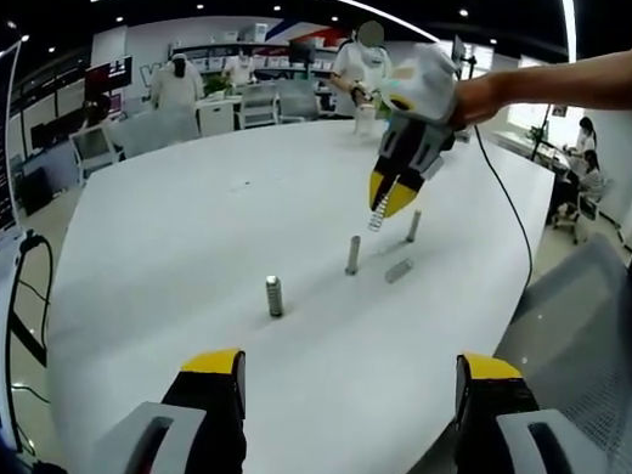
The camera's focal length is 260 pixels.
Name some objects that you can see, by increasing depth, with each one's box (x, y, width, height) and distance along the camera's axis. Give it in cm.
- metal cylindrical peg: [266, 276, 17, 41]; 25.3 cm
- metal cylindrical peg: [345, 236, 16, 40]; 34.8 cm
- grey mesh chair: [276, 79, 44, 44]; 216.9 cm
- grey mesh chair: [237, 83, 41, 47]; 259.1 cm
- green potted plant: [204, 74, 27, 24]; 265.7 cm
- white desk: [491, 131, 79, 39]; 274.6 cm
- green potted plant: [526, 122, 22, 21]; 287.7 cm
- black computer monitor: [288, 40, 28, 24]; 325.8 cm

